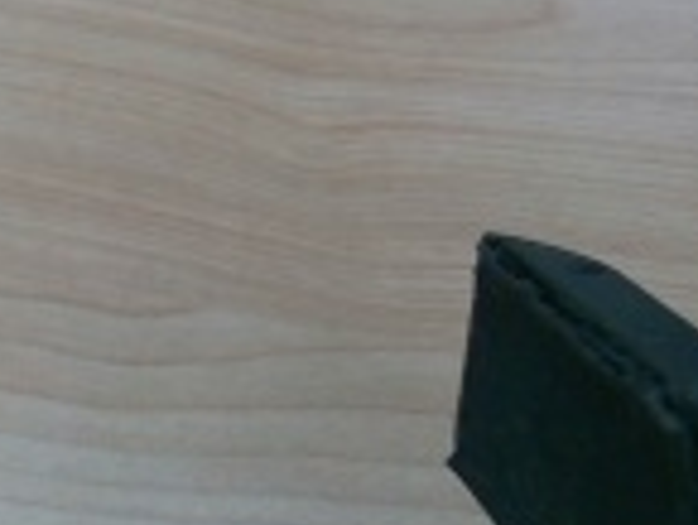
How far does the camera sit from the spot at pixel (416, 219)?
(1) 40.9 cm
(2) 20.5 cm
(2)
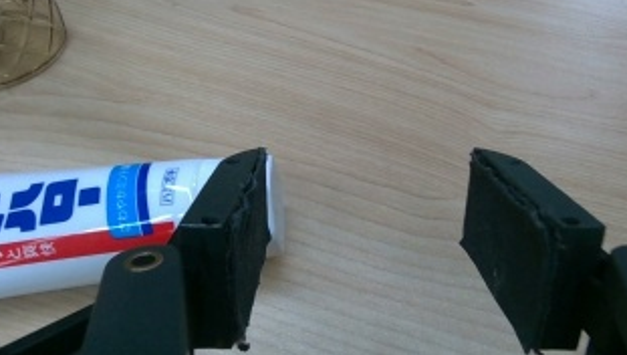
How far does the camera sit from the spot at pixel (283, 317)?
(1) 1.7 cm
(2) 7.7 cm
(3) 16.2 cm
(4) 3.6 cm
(3)
